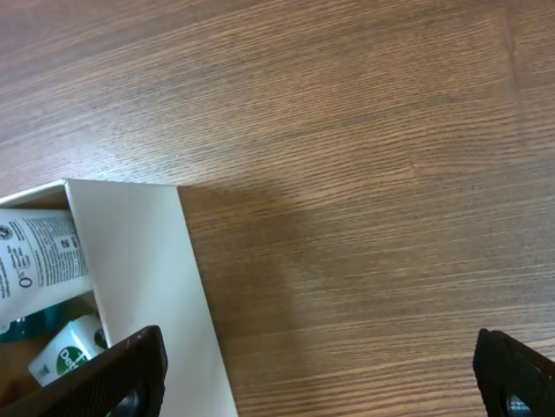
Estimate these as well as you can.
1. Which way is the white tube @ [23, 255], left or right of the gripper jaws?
left
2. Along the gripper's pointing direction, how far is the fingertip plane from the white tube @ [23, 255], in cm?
8 cm
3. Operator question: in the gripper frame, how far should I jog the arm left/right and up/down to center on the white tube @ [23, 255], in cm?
left: 15 cm and down: 2 cm
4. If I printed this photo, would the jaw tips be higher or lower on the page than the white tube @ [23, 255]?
lower
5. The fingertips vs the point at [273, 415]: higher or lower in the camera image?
higher
